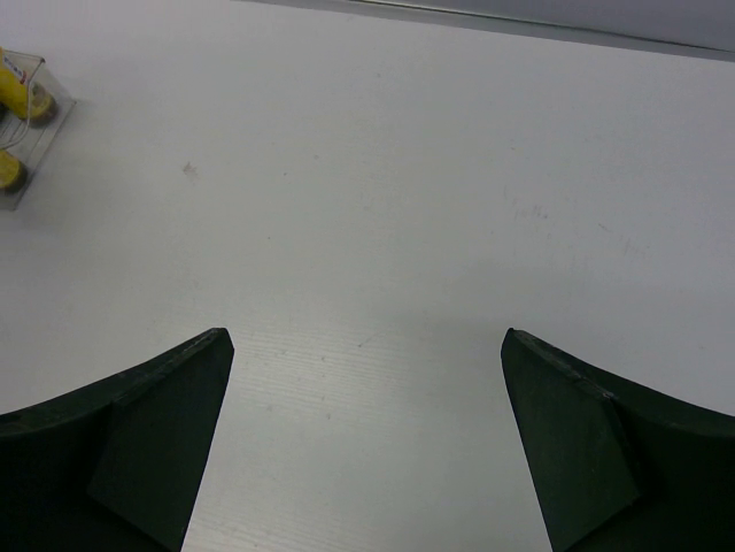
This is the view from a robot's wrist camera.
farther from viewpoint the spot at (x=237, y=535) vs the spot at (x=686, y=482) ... the spot at (x=237, y=535)
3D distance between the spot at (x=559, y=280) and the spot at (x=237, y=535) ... 358 mm
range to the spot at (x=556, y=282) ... 424 mm
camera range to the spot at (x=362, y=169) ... 478 mm
